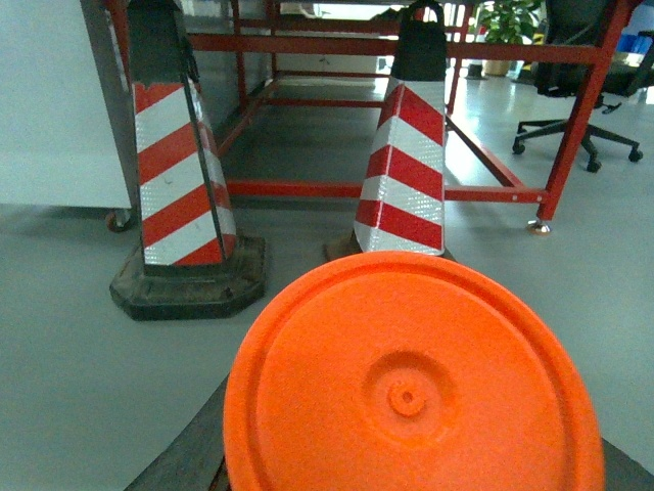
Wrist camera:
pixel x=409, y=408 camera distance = 0.06 m.
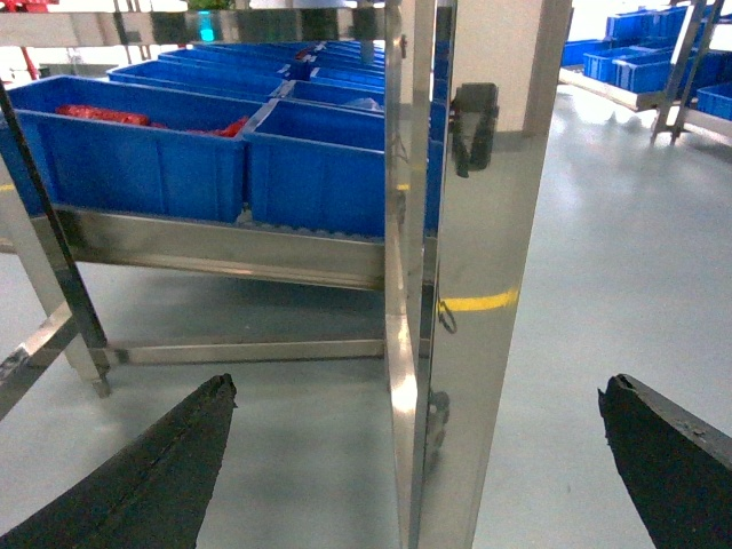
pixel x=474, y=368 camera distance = 0.22 m.
